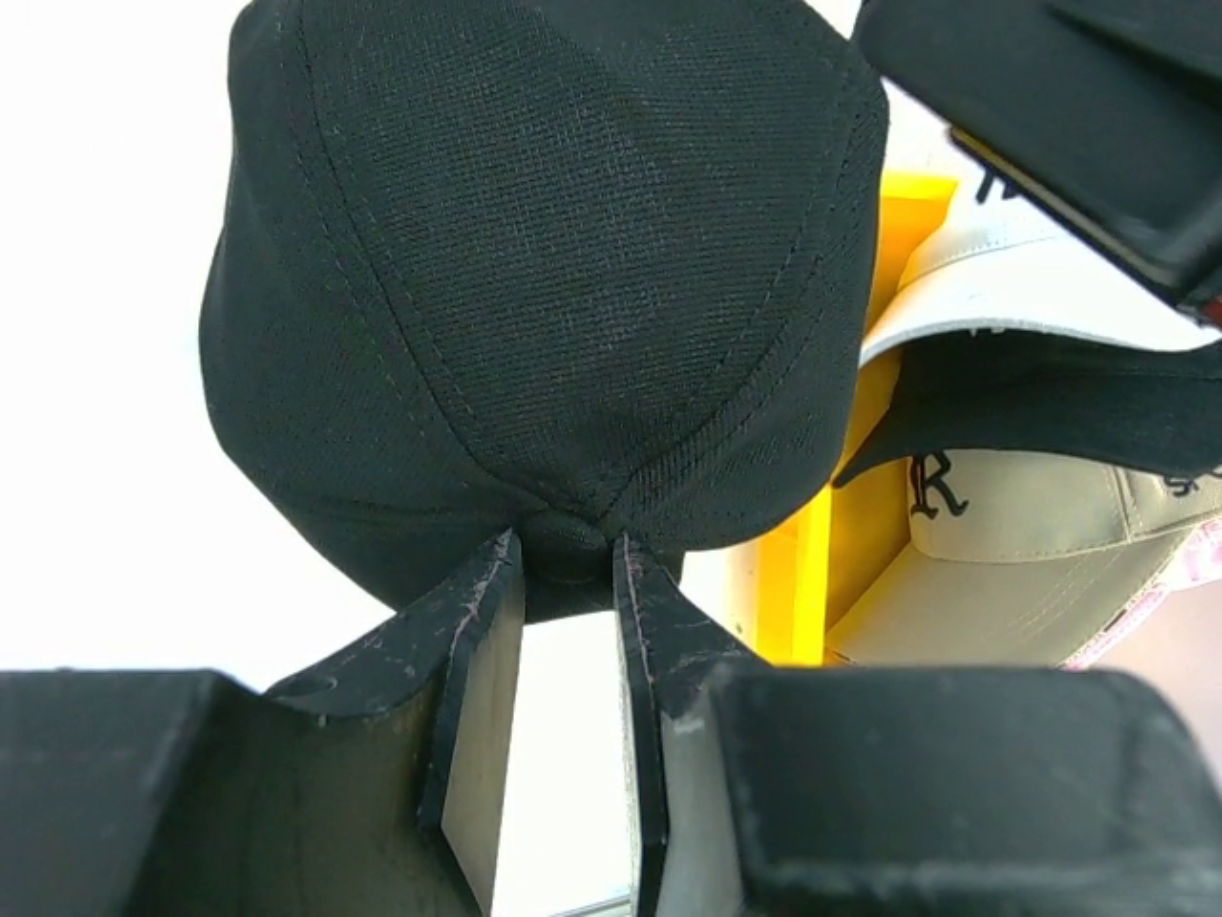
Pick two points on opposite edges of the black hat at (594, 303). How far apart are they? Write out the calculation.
Real size ~ 13.4 cm
Endpoints: (205, 303), (865, 303)
Apparent size = 865 - 205 = 660 px
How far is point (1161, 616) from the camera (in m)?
0.540
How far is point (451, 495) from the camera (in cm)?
13.9
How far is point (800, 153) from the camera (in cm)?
12.6
